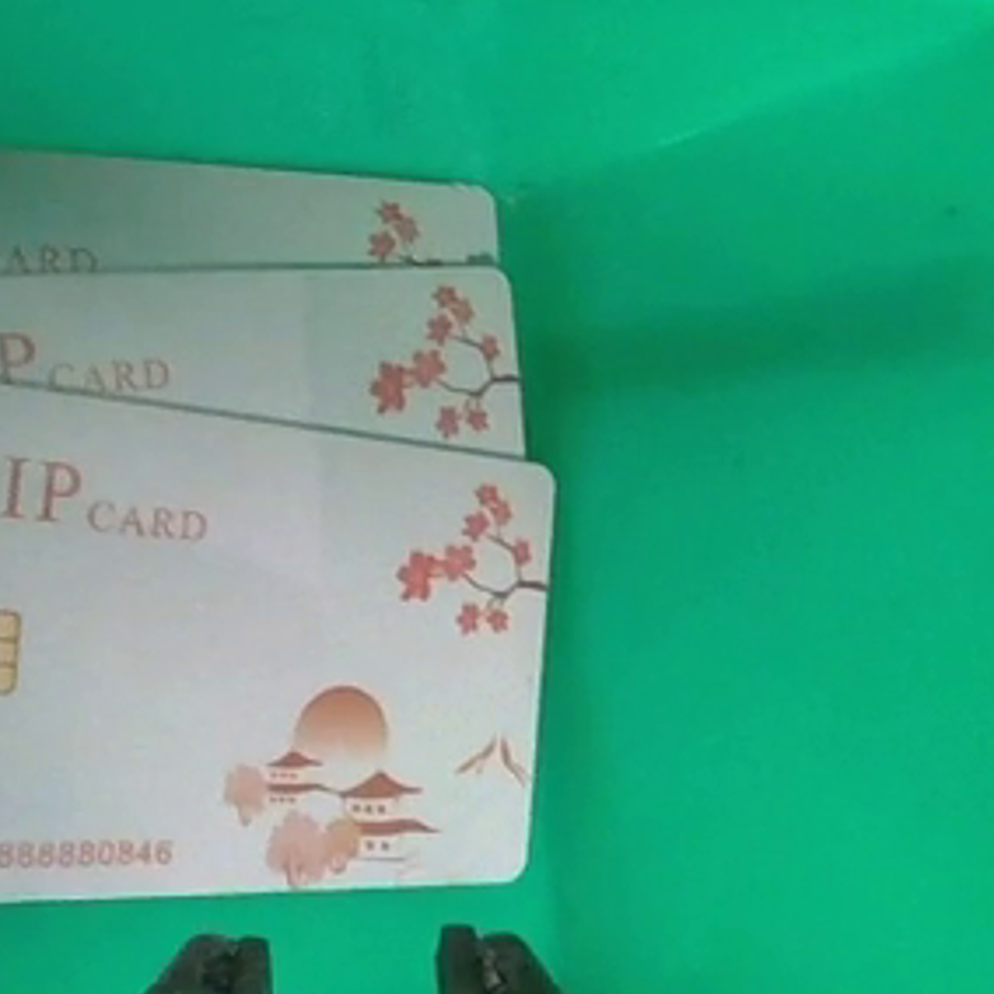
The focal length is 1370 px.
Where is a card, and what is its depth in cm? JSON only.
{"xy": [229, 656], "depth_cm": 15.9}
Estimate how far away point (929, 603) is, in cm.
13.5
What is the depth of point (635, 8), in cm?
11.6
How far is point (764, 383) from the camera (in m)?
0.151
